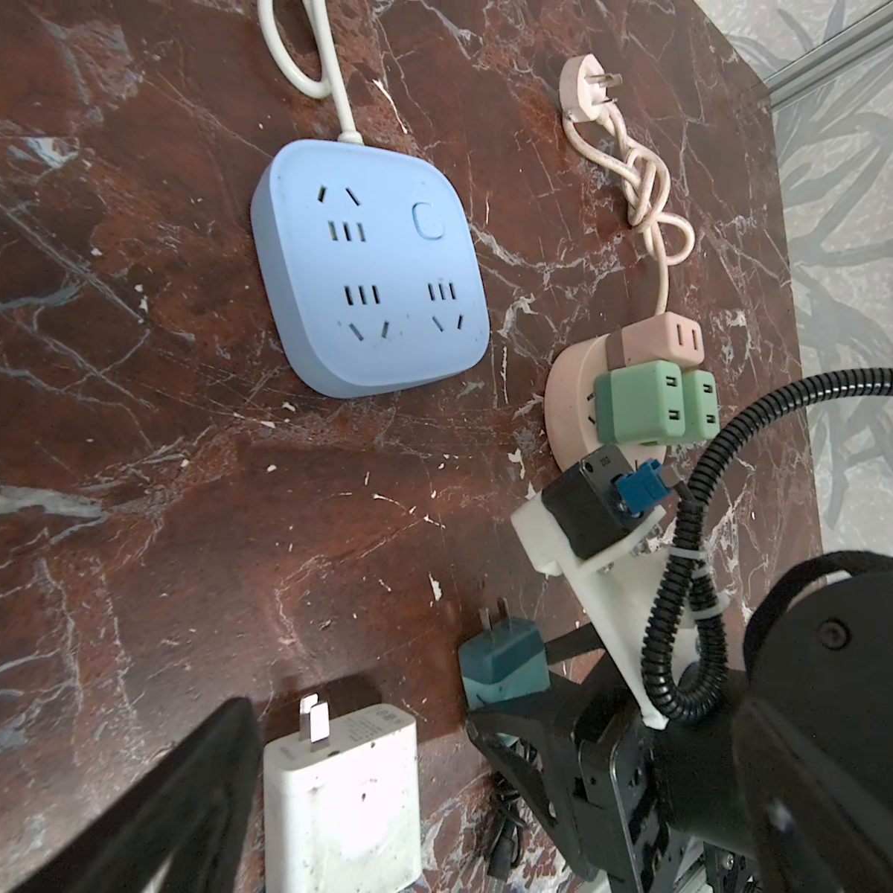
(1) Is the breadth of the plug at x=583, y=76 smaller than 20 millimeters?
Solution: No
